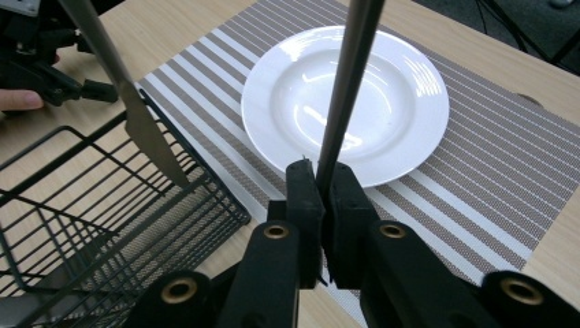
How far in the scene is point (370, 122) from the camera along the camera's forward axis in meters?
0.322

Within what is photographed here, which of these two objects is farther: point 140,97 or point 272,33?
point 272,33

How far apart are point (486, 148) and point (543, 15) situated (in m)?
1.379

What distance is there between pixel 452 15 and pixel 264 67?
1.307 meters

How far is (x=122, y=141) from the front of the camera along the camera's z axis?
0.349 meters

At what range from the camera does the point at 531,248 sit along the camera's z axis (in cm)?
25.8

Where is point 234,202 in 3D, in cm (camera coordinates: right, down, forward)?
(-4.5, 3.2, 24.2)

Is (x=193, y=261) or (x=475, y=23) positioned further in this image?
(x=475, y=23)

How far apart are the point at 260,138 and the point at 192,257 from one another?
12.6cm

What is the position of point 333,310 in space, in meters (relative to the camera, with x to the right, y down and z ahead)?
(0.037, 0.124, 0.250)

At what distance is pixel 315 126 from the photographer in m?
0.326

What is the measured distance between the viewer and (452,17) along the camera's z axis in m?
1.277

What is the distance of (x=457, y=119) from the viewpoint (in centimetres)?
32.3

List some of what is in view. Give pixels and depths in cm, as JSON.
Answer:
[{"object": "knife", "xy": [130, 103], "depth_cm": 19.4}]

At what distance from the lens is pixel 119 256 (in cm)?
26.6

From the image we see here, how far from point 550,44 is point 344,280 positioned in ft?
5.071

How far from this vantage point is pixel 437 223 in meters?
0.274

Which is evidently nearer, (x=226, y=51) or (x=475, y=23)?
(x=226, y=51)
